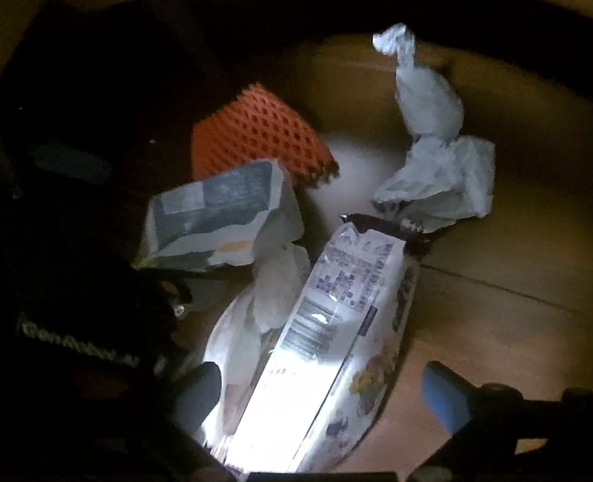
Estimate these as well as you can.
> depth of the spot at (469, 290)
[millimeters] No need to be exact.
197 mm
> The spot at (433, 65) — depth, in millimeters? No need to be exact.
234 mm
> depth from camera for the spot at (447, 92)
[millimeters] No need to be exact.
203 mm
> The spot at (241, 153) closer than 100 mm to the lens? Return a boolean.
false
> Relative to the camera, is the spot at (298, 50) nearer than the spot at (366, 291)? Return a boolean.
false
